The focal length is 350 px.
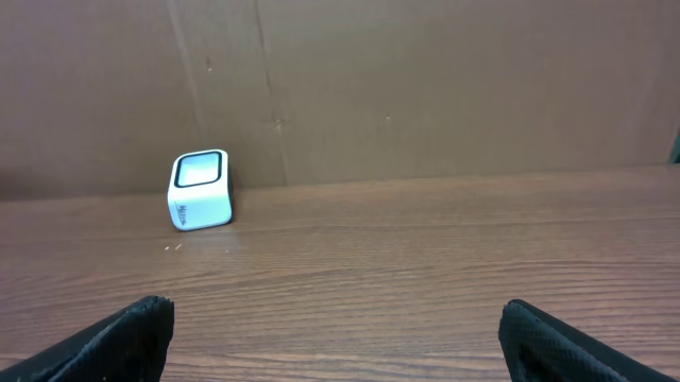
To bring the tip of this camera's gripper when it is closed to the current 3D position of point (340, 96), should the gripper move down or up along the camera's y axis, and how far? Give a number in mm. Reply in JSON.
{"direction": "up", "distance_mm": 192}

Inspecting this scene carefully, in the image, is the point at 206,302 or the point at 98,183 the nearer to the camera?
the point at 206,302

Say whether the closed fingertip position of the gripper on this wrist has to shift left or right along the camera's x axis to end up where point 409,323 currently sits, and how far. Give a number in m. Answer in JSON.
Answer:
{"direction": "right", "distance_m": 0.069}

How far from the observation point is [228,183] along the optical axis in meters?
0.546

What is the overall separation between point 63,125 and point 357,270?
63.8 centimetres

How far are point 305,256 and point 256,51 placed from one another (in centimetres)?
34.4

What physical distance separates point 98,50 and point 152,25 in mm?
114

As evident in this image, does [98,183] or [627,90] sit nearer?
[627,90]

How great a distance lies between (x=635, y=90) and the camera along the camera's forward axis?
530mm

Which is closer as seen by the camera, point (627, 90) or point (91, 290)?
point (91, 290)

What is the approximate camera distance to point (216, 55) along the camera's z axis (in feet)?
1.858

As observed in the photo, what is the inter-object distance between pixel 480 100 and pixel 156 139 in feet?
1.905

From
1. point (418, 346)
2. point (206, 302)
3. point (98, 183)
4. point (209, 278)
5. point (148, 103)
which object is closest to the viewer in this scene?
point (418, 346)

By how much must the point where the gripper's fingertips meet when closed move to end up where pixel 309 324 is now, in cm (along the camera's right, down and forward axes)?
(-2.6, 9.7, 24.2)

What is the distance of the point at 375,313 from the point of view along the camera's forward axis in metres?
0.341

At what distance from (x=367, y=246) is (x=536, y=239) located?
8.23 inches

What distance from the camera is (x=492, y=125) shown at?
573mm

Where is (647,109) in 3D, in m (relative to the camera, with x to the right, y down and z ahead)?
(0.492, -0.127, 0.541)

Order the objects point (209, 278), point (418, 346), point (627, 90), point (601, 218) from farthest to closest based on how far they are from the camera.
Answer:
point (627, 90), point (601, 218), point (209, 278), point (418, 346)

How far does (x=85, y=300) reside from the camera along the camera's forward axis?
0.401 metres

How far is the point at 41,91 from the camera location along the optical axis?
626 mm

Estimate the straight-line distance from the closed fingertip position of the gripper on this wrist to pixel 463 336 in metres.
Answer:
0.258

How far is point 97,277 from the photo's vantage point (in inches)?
17.36

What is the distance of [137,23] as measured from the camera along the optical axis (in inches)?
21.92

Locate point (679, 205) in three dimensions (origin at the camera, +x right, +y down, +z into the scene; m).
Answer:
(0.463, 0.021, 0.462)

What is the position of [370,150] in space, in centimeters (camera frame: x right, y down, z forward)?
(5.9, -7.0, 61.3)

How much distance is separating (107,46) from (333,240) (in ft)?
1.658
